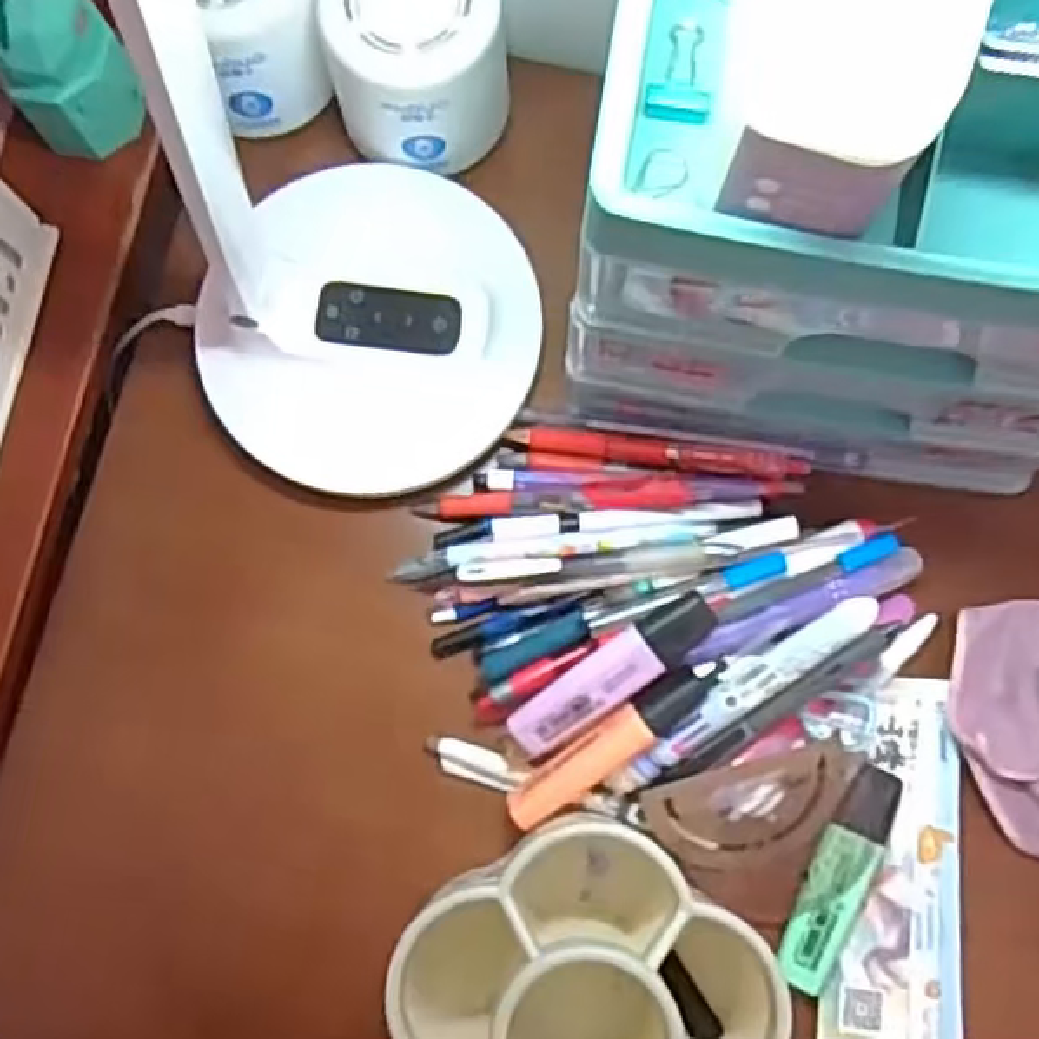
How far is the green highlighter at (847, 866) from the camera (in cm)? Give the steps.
Endpoints: (884, 771), (791, 988)
Physical size ≈ 10.7 cm
Size in the image = √((884 - 791)² + (988 - 771)²) = 236 px
Focal length ≈ 1090 px
Depth = focal length × physical size / size in the image = 1090 × 10.7 / 236 = 49.4 cm
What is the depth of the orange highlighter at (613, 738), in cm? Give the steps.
Endpoints: (512, 821), (718, 664)
Physical size ≈ 11.9 cm
Size in the image = √((718 - 512)² + (821 - 664)²) = 259 px
Depth = focal length × physical size / size in the image = 1090 × 11.9 / 259 = 50.1 cm
